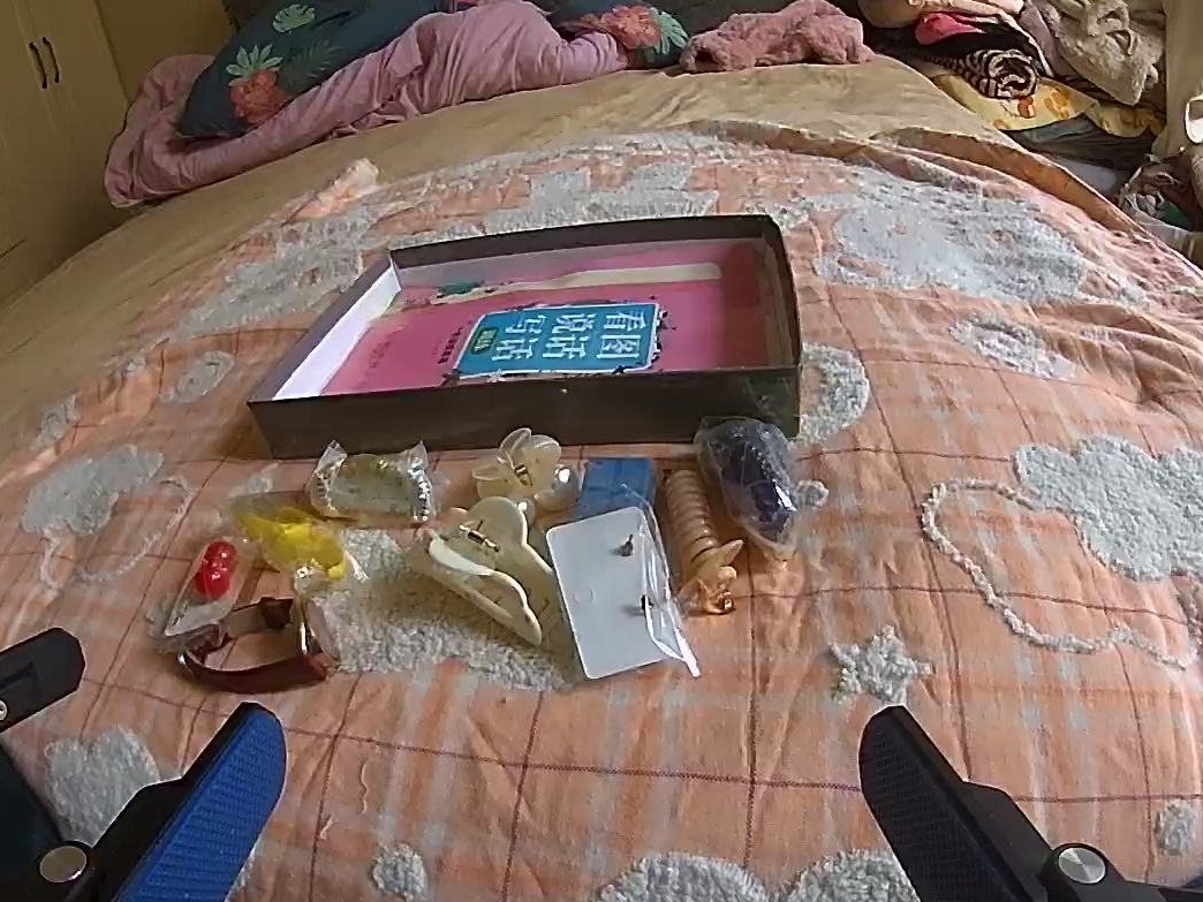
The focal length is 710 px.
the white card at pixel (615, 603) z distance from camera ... 26cm.
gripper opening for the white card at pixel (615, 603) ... 4cm.
